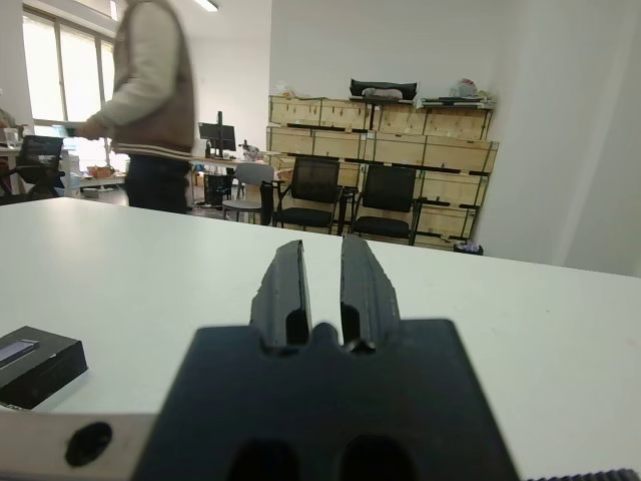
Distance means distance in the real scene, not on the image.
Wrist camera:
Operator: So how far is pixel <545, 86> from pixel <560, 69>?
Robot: approx. 18.0 cm
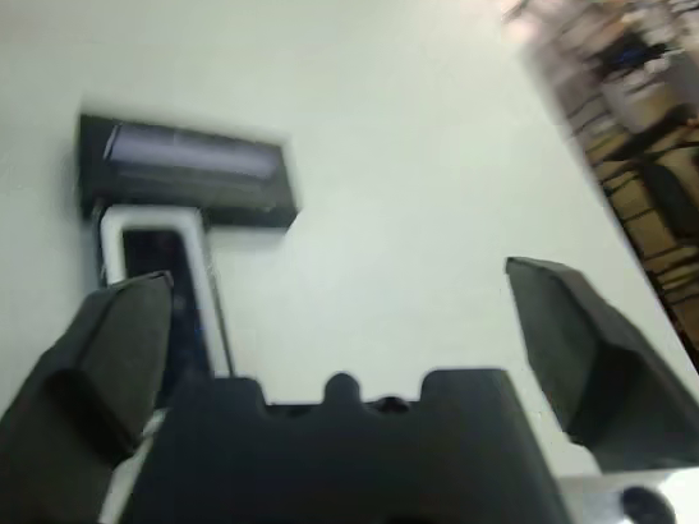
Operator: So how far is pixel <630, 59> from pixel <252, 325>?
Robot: approx. 444.4 cm
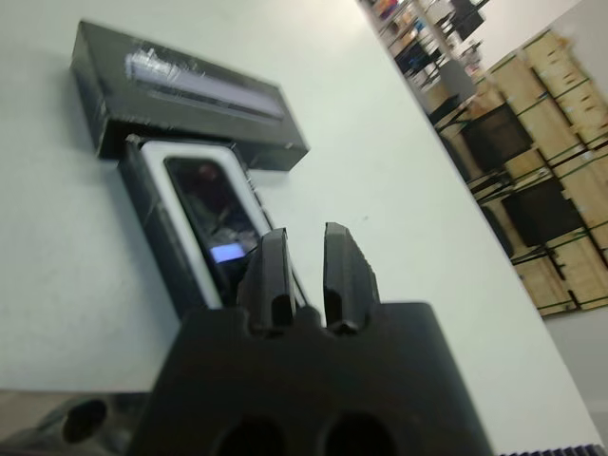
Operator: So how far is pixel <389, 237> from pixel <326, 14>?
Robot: approx. 40.8 cm
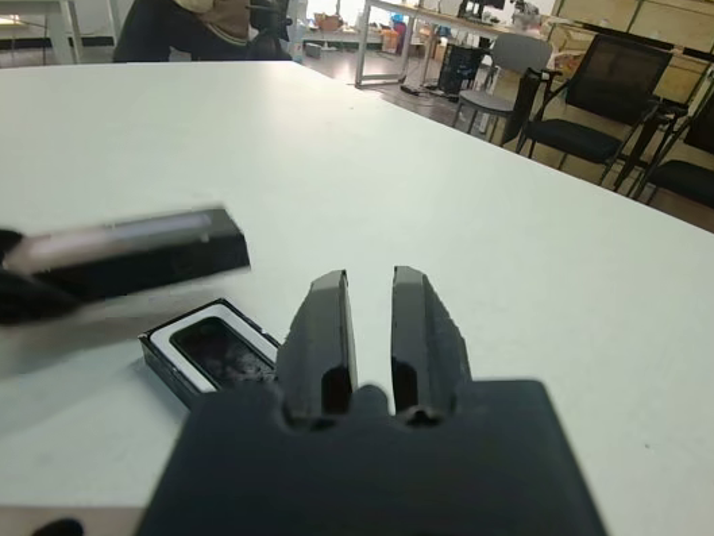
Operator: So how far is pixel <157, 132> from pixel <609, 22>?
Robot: approx. 405.3 cm
